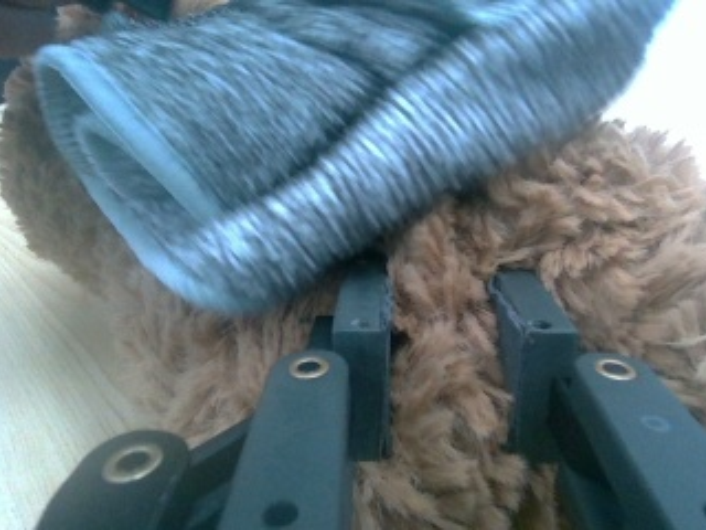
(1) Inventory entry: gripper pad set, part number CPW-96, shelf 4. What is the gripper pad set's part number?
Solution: CPW-96
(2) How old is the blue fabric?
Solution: The photo can't show how old the blue fabric is.
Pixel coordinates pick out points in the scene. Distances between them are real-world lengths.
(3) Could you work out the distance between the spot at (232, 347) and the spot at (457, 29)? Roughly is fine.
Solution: 85 mm
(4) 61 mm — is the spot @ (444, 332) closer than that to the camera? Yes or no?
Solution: no
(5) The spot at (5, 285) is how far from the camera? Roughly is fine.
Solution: 250 mm
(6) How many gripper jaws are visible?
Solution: Two
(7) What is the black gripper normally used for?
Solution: Grasping and holding objects
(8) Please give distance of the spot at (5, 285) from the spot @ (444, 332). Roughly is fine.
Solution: 249 mm
